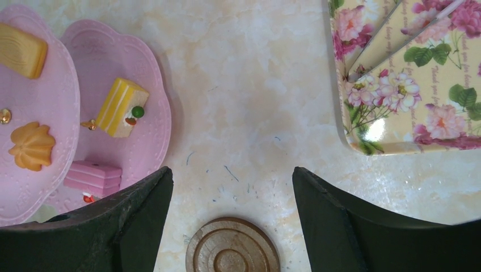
If x increases rightward in the image, is the image x of the yellow cake block at x=127, y=96 minus the image x of the yellow snack at x=32, y=140 positive or negative?

positive

Is it wrong to say that the yellow cake block at x=127, y=96 sits left of the yellow snack at x=32, y=140 from the camera's point of view?

yes

